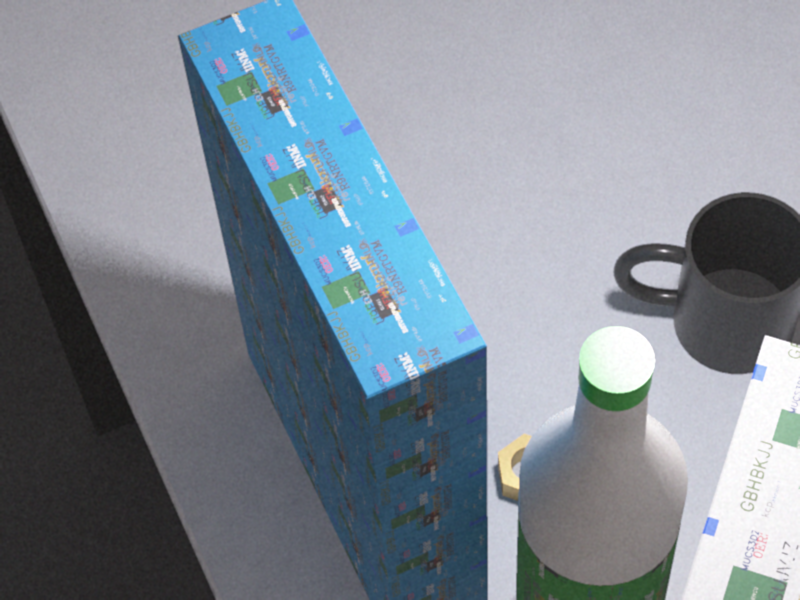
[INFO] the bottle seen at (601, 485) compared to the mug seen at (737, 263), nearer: The bottle
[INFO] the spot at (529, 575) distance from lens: 98.3 cm
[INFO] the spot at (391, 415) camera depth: 84.2 cm
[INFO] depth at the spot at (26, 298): 221.8 cm
